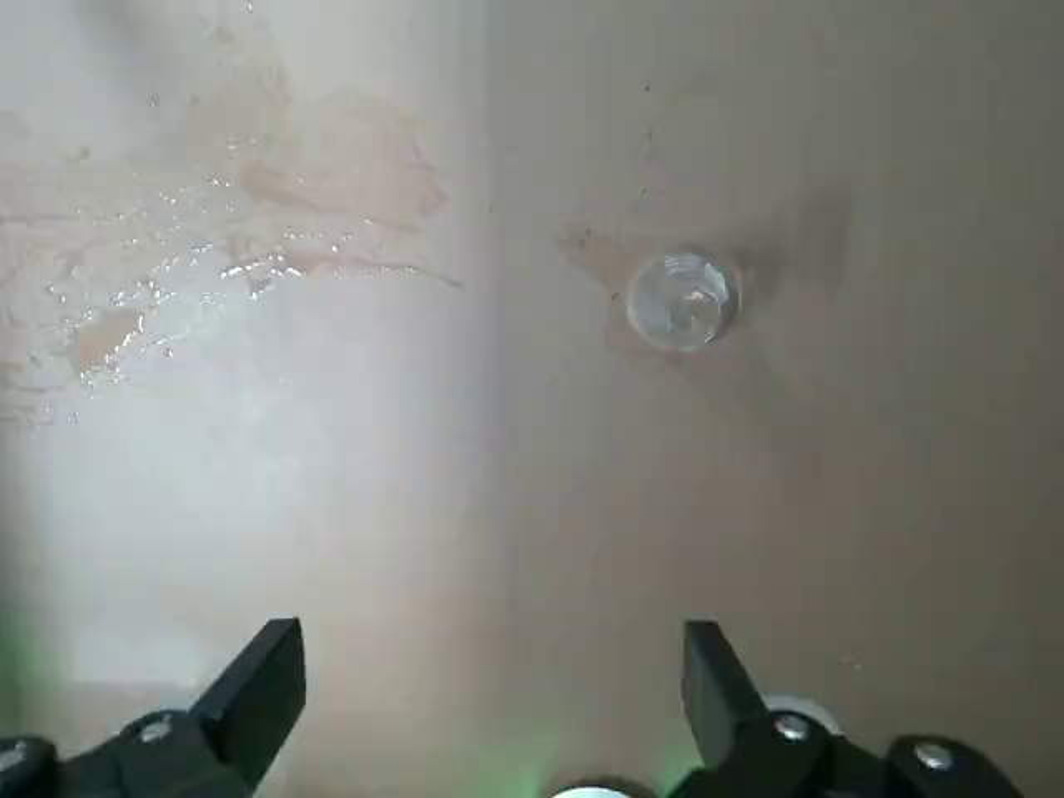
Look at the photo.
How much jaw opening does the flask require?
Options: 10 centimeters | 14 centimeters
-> 10 centimeters
